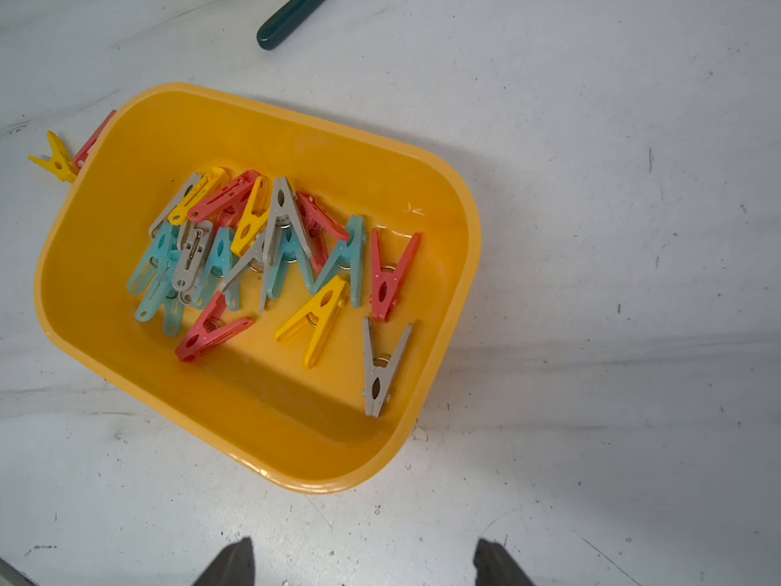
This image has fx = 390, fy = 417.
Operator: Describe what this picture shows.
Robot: A rounded rectangular tub holding a pile of colourful plastic clothespins sits on a pale marble-patterned surface, with a couple more clothespins lying outside it and the tips of a gripper at the bottom edge.
Operator: Width of the storage box at pixel x=280, y=410 please. Round it. Reply in plain English.
Robot: Maybe 17 cm.
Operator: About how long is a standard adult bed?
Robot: About 2 metres
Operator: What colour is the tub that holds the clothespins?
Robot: Yellow-orange
